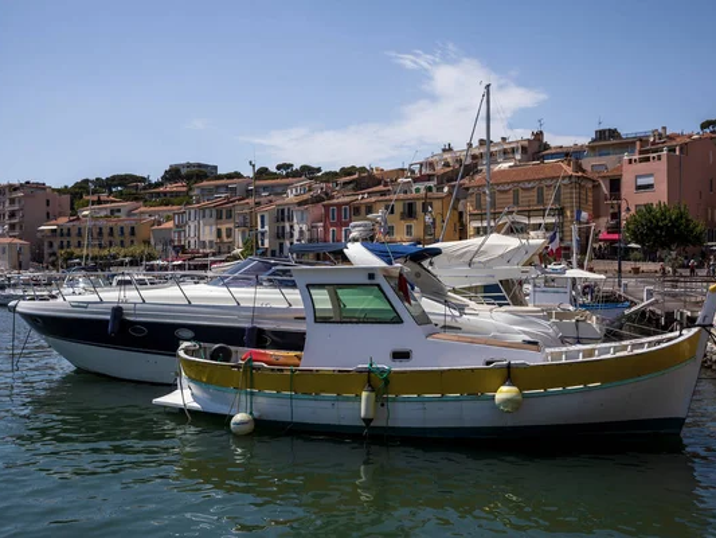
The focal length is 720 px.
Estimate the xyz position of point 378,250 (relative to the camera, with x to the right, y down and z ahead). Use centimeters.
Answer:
(46, -42, 1661)

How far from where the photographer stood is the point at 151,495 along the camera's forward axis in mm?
9808

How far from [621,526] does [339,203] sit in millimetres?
62765

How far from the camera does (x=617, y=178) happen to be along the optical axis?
60110 millimetres

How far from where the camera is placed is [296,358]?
1370 cm

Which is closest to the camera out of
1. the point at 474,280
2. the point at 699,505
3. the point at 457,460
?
the point at 699,505

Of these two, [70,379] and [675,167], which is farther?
[675,167]

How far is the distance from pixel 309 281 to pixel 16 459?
544 cm

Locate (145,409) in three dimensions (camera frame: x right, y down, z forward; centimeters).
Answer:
(-432, 286, 1473)

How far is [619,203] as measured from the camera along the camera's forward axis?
51503 millimetres

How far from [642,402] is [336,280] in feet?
17.1

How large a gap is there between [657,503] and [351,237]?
11.3 meters

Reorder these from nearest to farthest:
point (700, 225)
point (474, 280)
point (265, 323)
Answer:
1. point (265, 323)
2. point (474, 280)
3. point (700, 225)

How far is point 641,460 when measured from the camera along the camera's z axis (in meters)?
10.9

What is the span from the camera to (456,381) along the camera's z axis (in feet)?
36.4

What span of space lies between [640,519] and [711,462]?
2.98 metres

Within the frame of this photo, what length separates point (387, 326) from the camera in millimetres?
12106

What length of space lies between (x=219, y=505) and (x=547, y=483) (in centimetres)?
449

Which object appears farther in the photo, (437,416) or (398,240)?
(398,240)

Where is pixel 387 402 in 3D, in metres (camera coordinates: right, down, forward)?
(0.47, 2.12, 11.47)

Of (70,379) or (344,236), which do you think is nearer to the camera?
(70,379)

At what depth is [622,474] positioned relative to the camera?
34.0ft

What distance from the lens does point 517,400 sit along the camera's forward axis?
10.7 m
